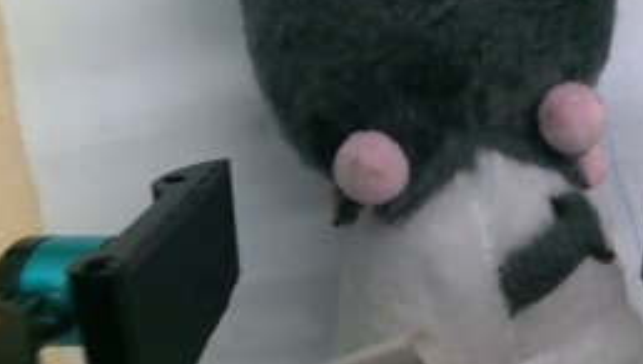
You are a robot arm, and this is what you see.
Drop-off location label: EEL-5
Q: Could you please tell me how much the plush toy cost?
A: I'm sorry, but I can't tell the toy's price from a photo.
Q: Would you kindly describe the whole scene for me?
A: A dark grey and white plush toy with round pink pom-pom parts rests on a pale, whitish surface. At the left edge there is a black gripper part with a shiny teal piece behind it. A strip of light tan surface shows along the far left.
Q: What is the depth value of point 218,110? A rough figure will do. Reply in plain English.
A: Looks like 133 millimeters.
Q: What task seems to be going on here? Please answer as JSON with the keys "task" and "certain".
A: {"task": "possibly approaching or handling a soft toy with a gripper", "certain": false}
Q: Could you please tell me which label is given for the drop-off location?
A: It's EEL-5.
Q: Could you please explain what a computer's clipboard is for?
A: It temporarily holds something you have copied or cut so that you can paste it elsewhere.
